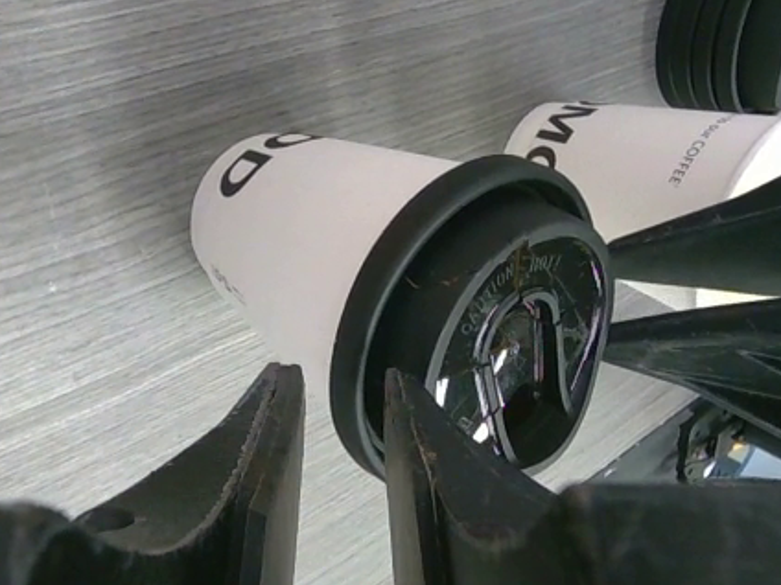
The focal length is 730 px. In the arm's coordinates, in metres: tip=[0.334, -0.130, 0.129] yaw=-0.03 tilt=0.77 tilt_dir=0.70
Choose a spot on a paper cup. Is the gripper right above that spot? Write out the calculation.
Paper cup: at (647, 166)
Spot straight below the gripper: (133, 234)
Offset right in the picture ≈ 0.170 m
Offset up in the picture ≈ 0.015 m
Picture right, in the arm's axes = (cos(yaw), sin(yaw)) = (cos(-0.03), sin(-0.03)) = (1.000, -0.030)
Picture up, in the arm's axes = (-sin(yaw), cos(yaw)) = (0.030, 1.000)
Move = offset right × picture right + offset up × picture up = 0.170 × (1.000, -0.030) + 0.015 × (0.030, 1.000) = (0.170, 0.010) m
Target = tip + move = (0.334, -0.130) + (0.170, 0.010) = (0.504, -0.120) m
Distance to move = √(0.170² + 0.010²) = 0.170 m
Lined up (within 0.02 m)? 0.170 ≥ 0.02, so no
